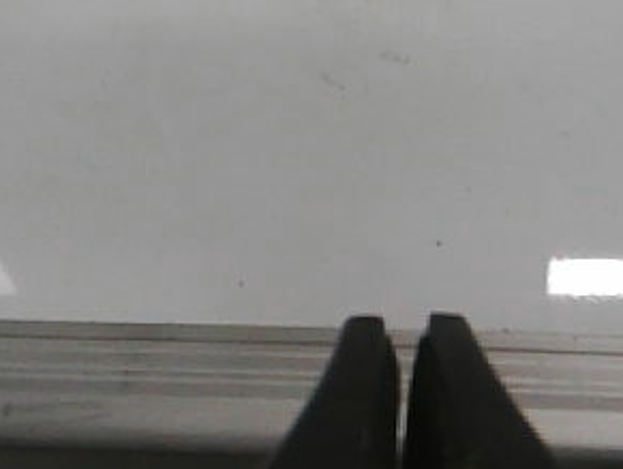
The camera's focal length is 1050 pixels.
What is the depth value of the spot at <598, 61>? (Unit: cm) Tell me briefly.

The spot at <598, 61> lies at roughly 17.7 centimeters from the camera.

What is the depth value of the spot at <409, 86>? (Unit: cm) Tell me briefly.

The spot at <409, 86> lies at roughly 18.3 centimeters from the camera.

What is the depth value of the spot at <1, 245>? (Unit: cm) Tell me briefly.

The spot at <1, 245> lies at roughly 19.5 centimeters from the camera.

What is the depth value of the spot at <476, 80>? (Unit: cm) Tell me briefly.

The spot at <476, 80> lies at roughly 18.1 centimeters from the camera.

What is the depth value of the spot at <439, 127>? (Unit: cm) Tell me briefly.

The spot at <439, 127> lies at roughly 18.2 centimeters from the camera.

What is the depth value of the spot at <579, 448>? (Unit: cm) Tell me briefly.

The spot at <579, 448> lies at roughly 17.4 centimeters from the camera.

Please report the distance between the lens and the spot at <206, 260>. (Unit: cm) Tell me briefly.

The spot at <206, 260> is at a depth of 19.0 centimeters.

